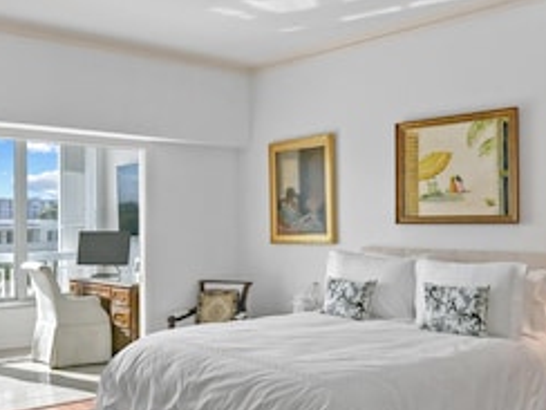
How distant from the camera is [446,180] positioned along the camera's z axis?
468 cm

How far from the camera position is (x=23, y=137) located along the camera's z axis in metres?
5.10

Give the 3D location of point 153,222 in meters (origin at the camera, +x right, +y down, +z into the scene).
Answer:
(-1.08, 0.16, 5.77)

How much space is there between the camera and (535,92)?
428cm

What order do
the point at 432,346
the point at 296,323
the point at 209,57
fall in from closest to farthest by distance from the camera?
the point at 432,346 < the point at 296,323 < the point at 209,57

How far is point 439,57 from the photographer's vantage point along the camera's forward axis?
15.6ft

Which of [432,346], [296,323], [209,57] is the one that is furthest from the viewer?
[209,57]

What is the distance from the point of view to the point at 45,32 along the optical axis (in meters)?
4.73

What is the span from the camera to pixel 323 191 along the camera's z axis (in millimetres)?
5501

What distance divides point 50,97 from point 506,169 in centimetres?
323

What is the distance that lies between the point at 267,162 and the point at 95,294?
2.31 meters

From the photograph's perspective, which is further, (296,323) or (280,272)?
(280,272)

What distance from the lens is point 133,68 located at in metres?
5.32

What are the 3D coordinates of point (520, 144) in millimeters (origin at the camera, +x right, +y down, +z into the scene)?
(1557, -378, 4340)

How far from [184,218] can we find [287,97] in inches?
56.0

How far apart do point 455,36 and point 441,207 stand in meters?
1.17

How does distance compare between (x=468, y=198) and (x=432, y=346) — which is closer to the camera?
(x=432, y=346)

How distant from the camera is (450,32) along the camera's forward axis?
15.4 ft

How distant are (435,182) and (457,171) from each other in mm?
185

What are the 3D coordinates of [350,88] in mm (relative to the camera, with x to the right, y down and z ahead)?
(596, -919, 5328)

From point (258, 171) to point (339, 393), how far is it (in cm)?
368

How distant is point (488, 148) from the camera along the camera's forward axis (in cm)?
446
